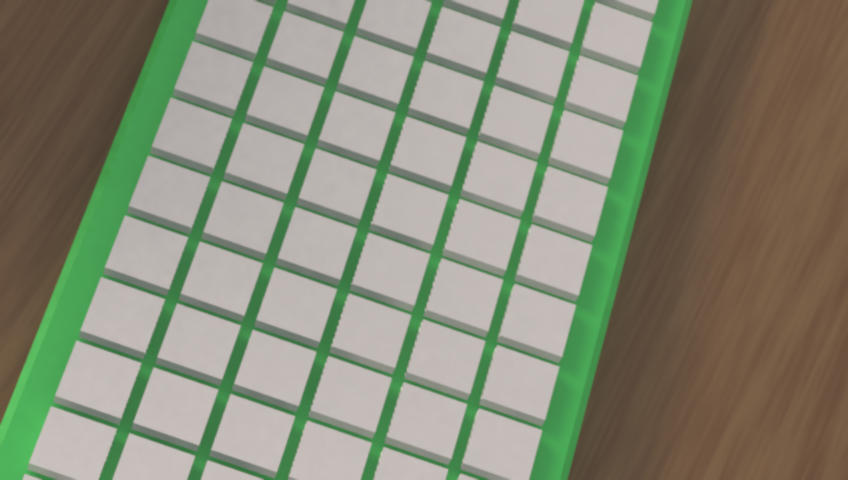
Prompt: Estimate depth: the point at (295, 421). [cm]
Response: About 72.2 cm from the camera.

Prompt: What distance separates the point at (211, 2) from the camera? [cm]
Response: Somewhere near 78.1 cm.

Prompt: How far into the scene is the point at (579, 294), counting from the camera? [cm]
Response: I'd say 76.1 cm.

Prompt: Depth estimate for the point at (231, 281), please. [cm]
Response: Looks like 73.6 cm.

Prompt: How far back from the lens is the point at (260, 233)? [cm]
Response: It's 74.5 cm away.

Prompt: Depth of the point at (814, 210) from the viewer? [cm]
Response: It's 81.1 cm away.

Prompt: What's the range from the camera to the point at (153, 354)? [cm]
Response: It's about 72.3 cm away.

